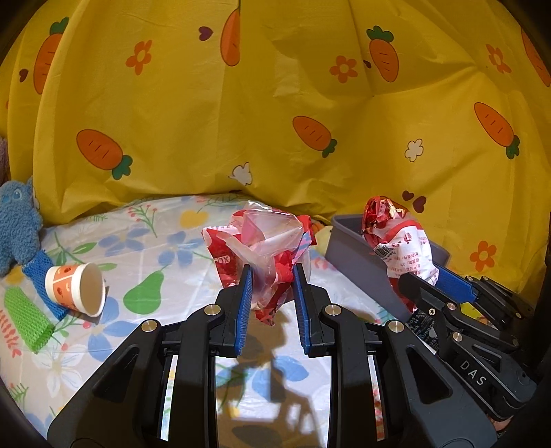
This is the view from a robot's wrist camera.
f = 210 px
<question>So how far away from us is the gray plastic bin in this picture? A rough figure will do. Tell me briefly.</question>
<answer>The gray plastic bin sits about 34 centimeters away.</answer>
